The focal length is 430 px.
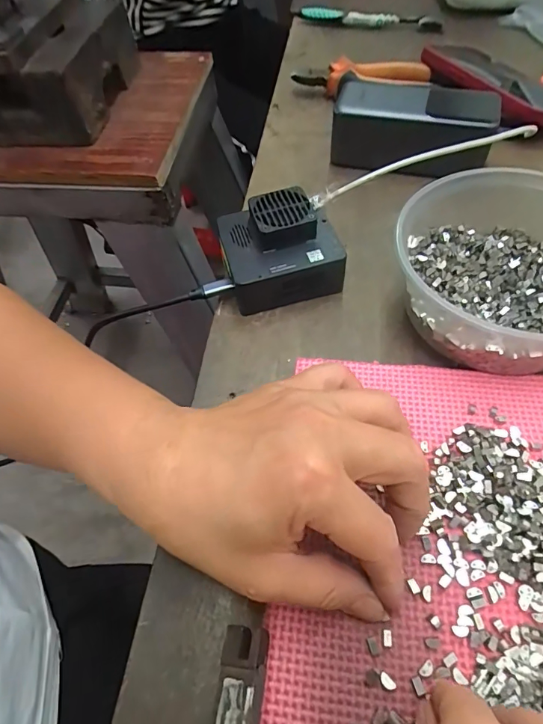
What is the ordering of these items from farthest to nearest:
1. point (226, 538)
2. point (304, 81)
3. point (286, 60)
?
point (286, 60), point (304, 81), point (226, 538)

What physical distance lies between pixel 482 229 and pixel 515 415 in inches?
5.39

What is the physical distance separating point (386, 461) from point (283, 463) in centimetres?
4.3

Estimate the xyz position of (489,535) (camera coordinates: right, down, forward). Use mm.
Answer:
(101, 81, 199)

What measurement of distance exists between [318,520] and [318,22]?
667 mm

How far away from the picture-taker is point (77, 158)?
1.619 feet

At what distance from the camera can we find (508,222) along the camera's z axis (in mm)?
294

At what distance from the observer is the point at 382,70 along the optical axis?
0.46 meters

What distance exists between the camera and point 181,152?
1.777 ft

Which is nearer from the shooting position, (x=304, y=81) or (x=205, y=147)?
(x=304, y=81)

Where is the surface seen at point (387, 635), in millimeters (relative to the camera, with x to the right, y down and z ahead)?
(49, 115, 181)

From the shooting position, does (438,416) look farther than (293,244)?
No

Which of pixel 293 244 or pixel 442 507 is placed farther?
pixel 293 244

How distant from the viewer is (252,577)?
0.527ft

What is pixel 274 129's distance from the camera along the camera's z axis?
0.43 m

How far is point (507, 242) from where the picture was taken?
291mm

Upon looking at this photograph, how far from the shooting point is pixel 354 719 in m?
0.17

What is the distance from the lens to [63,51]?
18.90 inches

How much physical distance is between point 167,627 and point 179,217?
1.486ft

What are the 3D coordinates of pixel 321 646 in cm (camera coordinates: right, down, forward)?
(2.2, 12.1, 18.3)

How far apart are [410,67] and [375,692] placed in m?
0.54

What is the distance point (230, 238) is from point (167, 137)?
0.29 meters

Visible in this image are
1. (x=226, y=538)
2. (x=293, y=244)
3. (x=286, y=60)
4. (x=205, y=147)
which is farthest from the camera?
(x=205, y=147)
